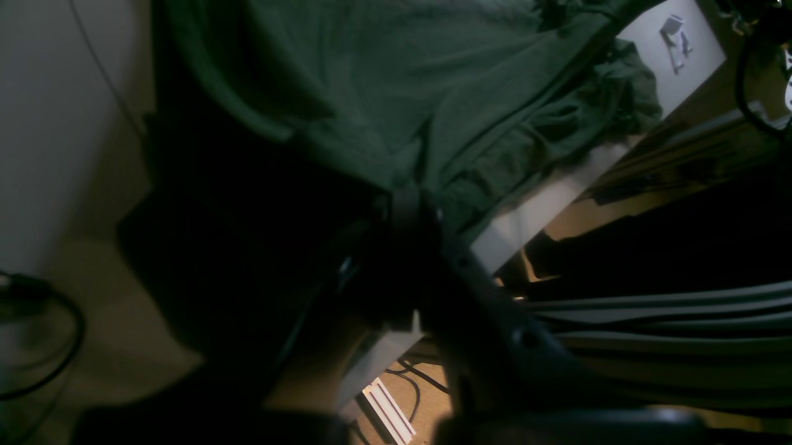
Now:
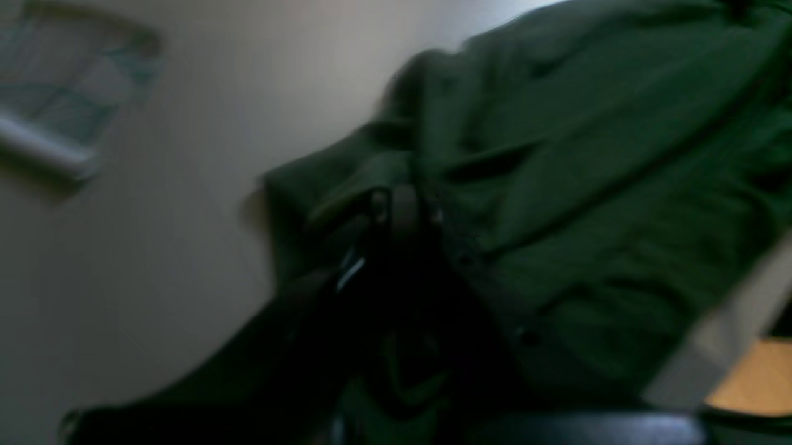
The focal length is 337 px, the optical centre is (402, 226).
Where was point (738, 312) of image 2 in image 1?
[526, 216]
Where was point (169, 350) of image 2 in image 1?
[21, 156]
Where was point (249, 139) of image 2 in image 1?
out of view
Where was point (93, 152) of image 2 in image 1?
out of view
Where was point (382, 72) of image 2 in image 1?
out of view
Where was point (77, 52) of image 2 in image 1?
out of view
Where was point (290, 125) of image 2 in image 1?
out of view
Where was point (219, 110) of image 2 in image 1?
out of view
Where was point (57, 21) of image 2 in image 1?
out of view
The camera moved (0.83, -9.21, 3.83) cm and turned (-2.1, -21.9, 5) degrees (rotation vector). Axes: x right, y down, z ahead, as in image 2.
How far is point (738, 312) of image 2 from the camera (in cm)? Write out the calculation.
In image 1: (526, 216)
Lens distortion: small
Corrected for the turn = (526, 216) rotated by (2.1, 21.9, -5) degrees = (704, 179)
Parallax in y = 179 - 312 = -133 px
Pixels from centre = 179 - 226 = -47 px
Depth = (focal length · move down - pixels from centre · move ahead) / parallax = (337 · (-9.21) - (-47) · 3.83) / (-133) = (-3103.77 - (-180.01)) / (-133) = -2923.76 / (-133) = 22.0 cm
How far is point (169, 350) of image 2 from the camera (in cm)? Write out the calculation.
In image 1: (21, 156)
Lens distortion: too large to triangulate
Depth by eye ≈ 17.4 cm
